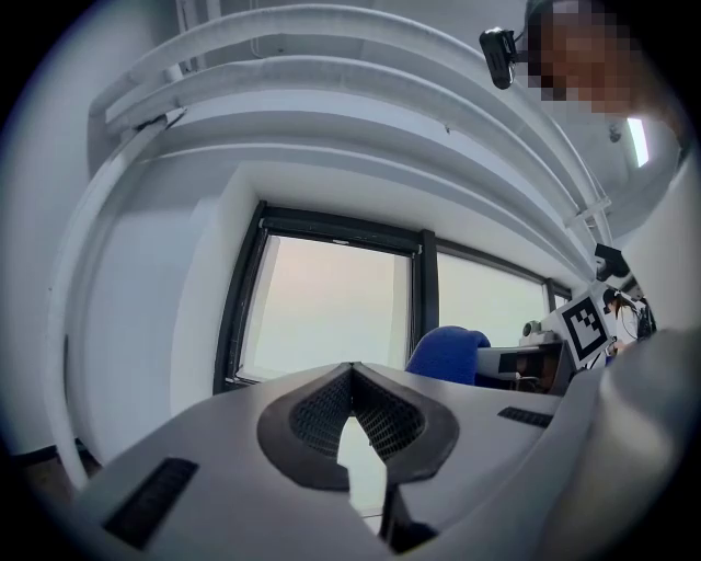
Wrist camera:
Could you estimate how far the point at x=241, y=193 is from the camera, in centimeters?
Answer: 59.2
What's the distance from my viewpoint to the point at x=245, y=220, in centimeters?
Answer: 68.7
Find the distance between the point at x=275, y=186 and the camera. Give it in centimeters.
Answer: 67.8
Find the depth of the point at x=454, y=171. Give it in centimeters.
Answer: 67.9
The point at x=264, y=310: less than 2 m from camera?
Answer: Yes.
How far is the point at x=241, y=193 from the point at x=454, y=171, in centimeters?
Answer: 102.5
